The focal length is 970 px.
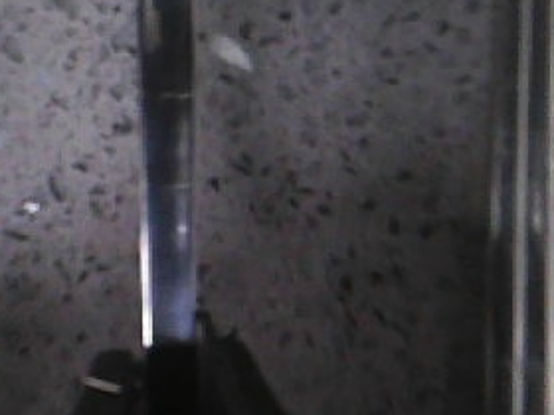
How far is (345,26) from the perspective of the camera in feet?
0.474

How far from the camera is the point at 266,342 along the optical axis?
0.148m

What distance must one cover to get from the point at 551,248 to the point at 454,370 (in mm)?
23

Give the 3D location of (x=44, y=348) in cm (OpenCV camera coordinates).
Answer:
(-3.5, 2.1, 14.4)

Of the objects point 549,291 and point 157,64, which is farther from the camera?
point 549,291

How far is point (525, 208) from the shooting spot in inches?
5.91

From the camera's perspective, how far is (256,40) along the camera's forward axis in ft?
0.470

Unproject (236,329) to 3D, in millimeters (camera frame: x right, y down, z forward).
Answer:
(-6, 18, 148)

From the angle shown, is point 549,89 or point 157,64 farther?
point 549,89

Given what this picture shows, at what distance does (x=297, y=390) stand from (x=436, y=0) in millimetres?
61

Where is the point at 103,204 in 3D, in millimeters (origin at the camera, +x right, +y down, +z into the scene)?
(-26, 0, 143)

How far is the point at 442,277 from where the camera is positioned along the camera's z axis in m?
0.150

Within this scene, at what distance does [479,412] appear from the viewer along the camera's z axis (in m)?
0.153

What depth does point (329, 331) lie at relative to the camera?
0.149 m

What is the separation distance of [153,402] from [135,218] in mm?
34

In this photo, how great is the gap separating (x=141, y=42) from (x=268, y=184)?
3.0 cm

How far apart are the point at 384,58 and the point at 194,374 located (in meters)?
0.056

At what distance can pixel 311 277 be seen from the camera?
14.8cm

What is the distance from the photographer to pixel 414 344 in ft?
0.496

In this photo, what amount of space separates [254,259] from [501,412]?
4.3cm
